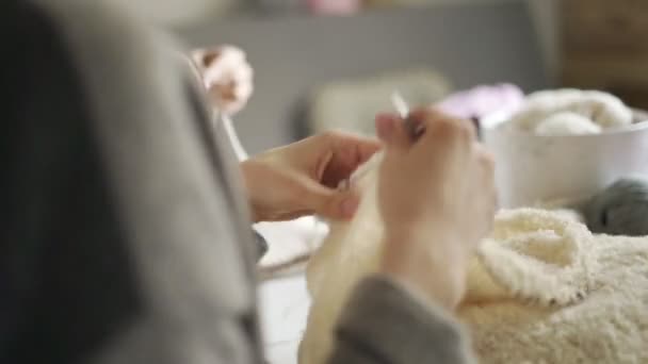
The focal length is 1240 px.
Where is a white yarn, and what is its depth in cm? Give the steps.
Location: (570, 112)
Edge pixels: (511, 117), (631, 110)
Apparent size = sqrt((631 - 511)^2 + (117 - 110)^2) = 120 px
Physical size: about 11.1 cm
Depth = focal length * physical size / apparent size = 1240 * 11.1 / 120 = 114.7 cm
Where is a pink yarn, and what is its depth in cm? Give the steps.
Location: (483, 101)
Edge pixels: (436, 106), (523, 95)
Apparent size = sqrt((523 - 436)^2 + (106 - 95)^2) = 88 px
Physical size: about 11.7 cm
Depth = focal length * physical size / apparent size = 1240 * 11.7 / 88 = 164.9 cm
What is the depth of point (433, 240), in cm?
79.1
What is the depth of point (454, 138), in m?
0.826
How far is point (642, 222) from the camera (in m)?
1.011
